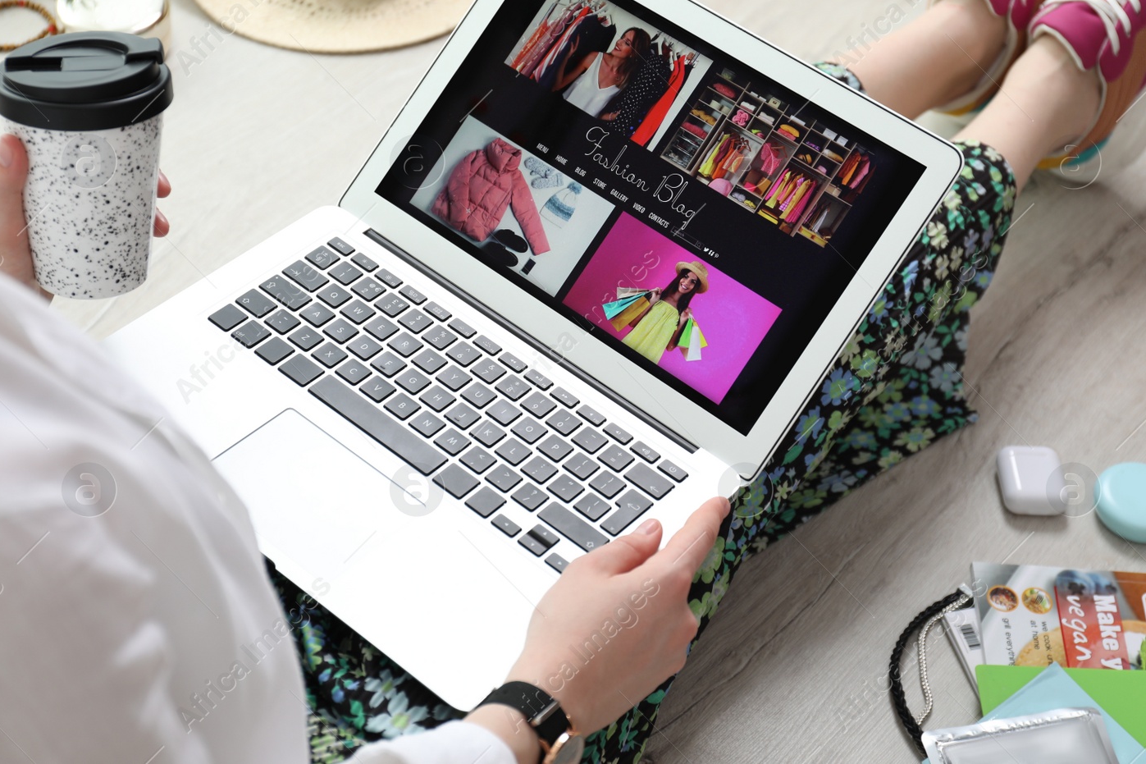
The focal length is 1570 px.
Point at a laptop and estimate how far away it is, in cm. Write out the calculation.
Pixel: (540, 308)
Opposite edges: (257, 537), (828, 78)
Size in pixels = sqrt((828 - 257)**2 + (537 - 78)**2) = 733 px
Physical size ~ 42.6 cm
Distance from the camera = focal length * physical size / size in pixels = 1570 * 42.6 / 733 = 91.2 cm
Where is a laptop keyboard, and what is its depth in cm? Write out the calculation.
Pixel: (448, 400)
Opposite edges: (259, 285), (637, 518)
Size in pixels = sqrt((637 - 259)**2 + (518 - 285)**2) = 444 px
Physical size ~ 25.9 cm
Distance from the camera = focal length * physical size / size in pixels = 1570 * 25.9 / 444 = 91.6 cm
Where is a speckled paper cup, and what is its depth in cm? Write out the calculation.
Pixel: (87, 155)
Opposite edges: (82, 32), (95, 297)
Size in pixels = sqrt((95 - 82)**2 + (297 - 32)**2) = 265 px
Physical size ~ 13.3 cm
Distance from the camera = focal length * physical size / size in pixels = 1570 * 13.3 / 265 = 78.8 cm
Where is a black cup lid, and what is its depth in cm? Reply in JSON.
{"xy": [83, 81], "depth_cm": 75.5}
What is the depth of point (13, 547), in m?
0.547
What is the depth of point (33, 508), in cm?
54.8
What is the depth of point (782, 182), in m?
0.900
